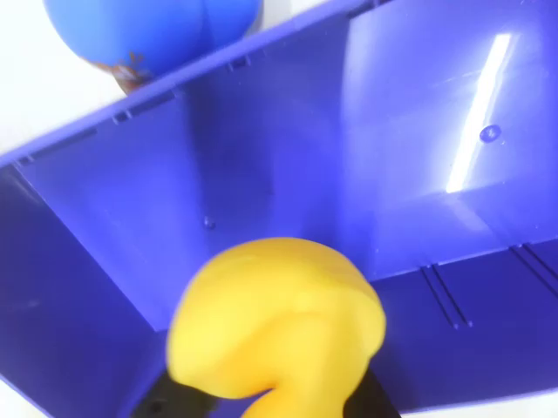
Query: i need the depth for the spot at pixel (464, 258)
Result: 11.7 centimetres
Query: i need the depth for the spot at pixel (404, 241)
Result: 11.6 centimetres
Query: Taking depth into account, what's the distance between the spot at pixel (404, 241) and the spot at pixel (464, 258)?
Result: 2.5 centimetres
